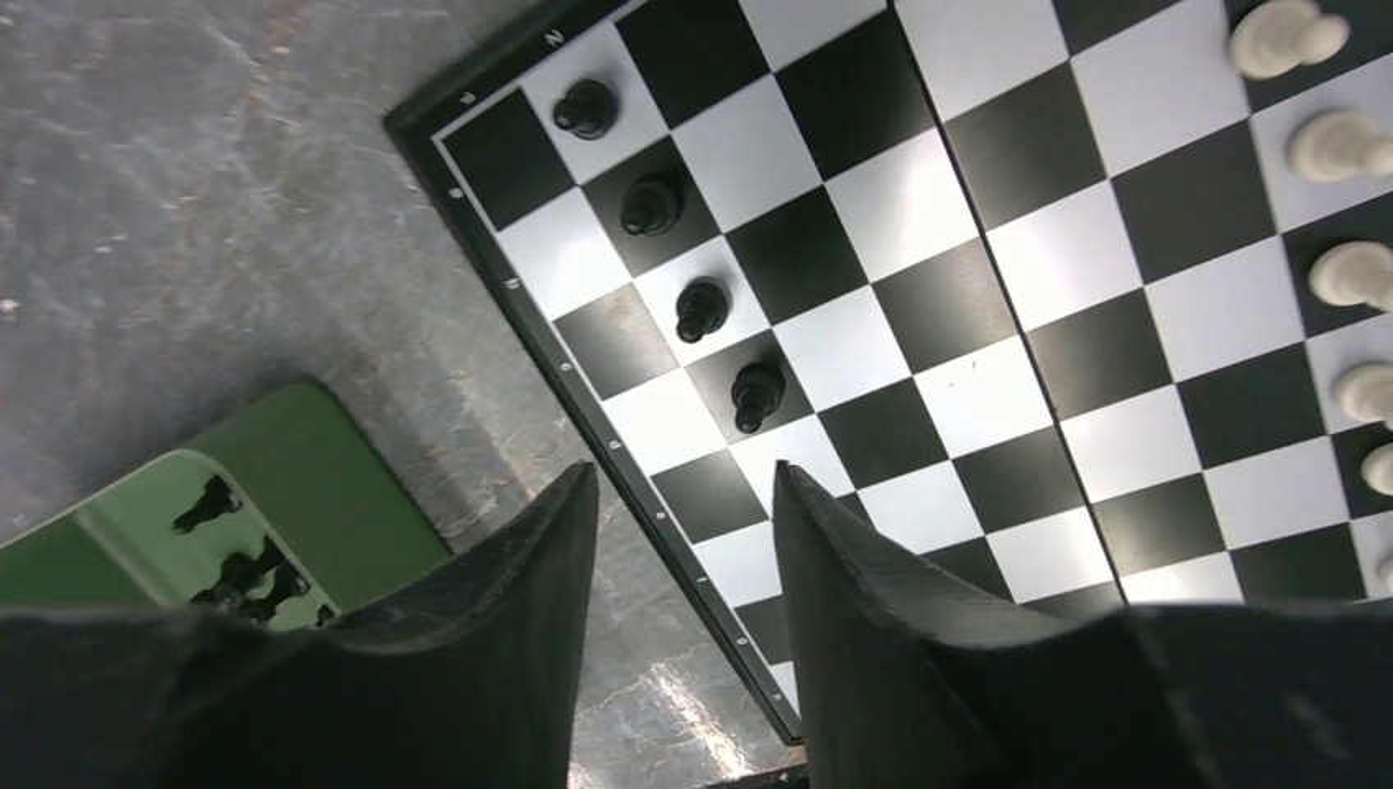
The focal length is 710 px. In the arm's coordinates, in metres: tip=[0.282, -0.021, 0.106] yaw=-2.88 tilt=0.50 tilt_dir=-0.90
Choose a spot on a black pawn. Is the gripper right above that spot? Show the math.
Black pawn: at (756, 393)
Where the gripper would land: (738, 348)
Offset right in the picture ≈ 0.007 m
Offset up in the picture ≈ -0.012 m
Picture right, in the arm's axes = (cos(yaw), sin(yaw)) = (cos(-2.88), sin(-2.88)) = (-0.966, -0.259)
Picture up, in the arm's axes = (-sin(yaw), cos(yaw)) = (0.259, -0.966)
Move = offset right · picture right + offset up · picture up = 0.007 · (-0.966, -0.259) + (-0.012) · (0.259, -0.966) = (-0.010, 0.010) m
Target = tip + move = (0.282, -0.021) + (-0.010, 0.010) = (0.272, -0.011) m
Distance to move = √((-0.010)² + 0.010²) = 0.014 m
Lined up (within 0.02 m)? 0.014 < 0.02, so yes
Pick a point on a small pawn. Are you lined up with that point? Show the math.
Small pawn: at (1342, 147)
Where the gripper would land: (738, 348)
Offset right in the picture ≈ 0.140 m
Offset up in the picture ≈ 0.063 m
Picture right, in the arm's axes = (cos(yaw), sin(yaw)) = (cos(-2.88), sin(-2.88)) = (-0.966, -0.259)
Picture up, in the arm's axes = (-sin(yaw), cos(yaw)) = (0.259, -0.966)
Move = offset right · picture right + offset up · picture up = 0.140 · (-0.966, -0.259) + 0.063 · (0.259, -0.966) = (-0.119, -0.097) m
Target = tip + move = (0.282, -0.021) + (-0.119, -0.097) = (0.163, -0.118) m
Distance to move = √((-0.119)² + (-0.097)²) = 0.154 m
Lined up (within 0.02 m)? 0.154 ≥ 0.02, so no
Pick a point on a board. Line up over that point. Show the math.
Board: at (1002, 222)
Where the gripper would land: (738, 348)
Offset right in the picture ≈ 0.071 m
Offset up in the picture ≈ 0.042 m
Picture right, in the arm's axes = (cos(yaw), sin(yaw)) = (cos(-2.88), sin(-2.88)) = (-0.966, -0.259)
Picture up, in the arm's axes = (-sin(yaw), cos(yaw)) = (0.259, -0.966)
Move = offset right · picture right + offset up · picture up = 0.071 · (-0.966, -0.259) + 0.042 · (0.259, -0.966) = (-0.058, -0.059) m
Target = tip + move = (0.282, -0.021) + (-0.058, -0.059) = (0.224, -0.080) m
Distance to move = √((-0.058)² + (-0.059)²) = 0.083 m
Lined up to begin with (within 0.02 m)? 0.083 ≥ 0.02, so no
